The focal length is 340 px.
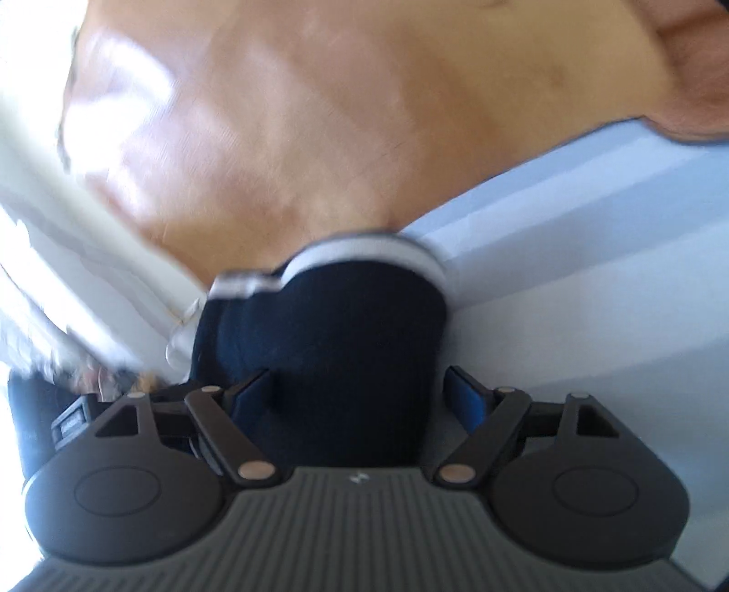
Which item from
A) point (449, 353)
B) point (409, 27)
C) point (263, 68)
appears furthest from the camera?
point (263, 68)

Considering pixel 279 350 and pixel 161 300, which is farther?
pixel 161 300

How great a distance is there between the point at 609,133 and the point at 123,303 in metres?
0.94

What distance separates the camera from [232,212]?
0.47m

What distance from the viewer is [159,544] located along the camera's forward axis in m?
0.03

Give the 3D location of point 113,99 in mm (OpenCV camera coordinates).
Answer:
(-386, -303, 358)

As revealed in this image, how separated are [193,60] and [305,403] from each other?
1.339ft

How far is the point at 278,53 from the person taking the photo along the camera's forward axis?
28.5 centimetres

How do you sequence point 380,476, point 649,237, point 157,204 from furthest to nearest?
point 157,204 > point 649,237 > point 380,476

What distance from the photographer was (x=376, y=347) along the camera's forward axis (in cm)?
13.4

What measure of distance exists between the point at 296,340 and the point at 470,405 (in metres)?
0.08

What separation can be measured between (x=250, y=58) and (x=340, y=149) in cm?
15.1

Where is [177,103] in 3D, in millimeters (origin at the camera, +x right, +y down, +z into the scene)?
(-241, -251, 347)

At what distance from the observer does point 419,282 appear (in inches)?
5.92

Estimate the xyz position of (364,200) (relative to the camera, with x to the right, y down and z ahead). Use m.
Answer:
(0.006, -0.114, 0.400)

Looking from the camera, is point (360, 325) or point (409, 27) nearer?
point (360, 325)

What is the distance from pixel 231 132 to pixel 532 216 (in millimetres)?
353

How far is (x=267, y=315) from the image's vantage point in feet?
0.54

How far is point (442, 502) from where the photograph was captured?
0.158 feet

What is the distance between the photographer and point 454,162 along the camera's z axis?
0.33 meters

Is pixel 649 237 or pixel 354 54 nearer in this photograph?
pixel 649 237

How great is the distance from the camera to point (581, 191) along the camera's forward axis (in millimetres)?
197

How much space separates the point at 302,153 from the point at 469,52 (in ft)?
0.72
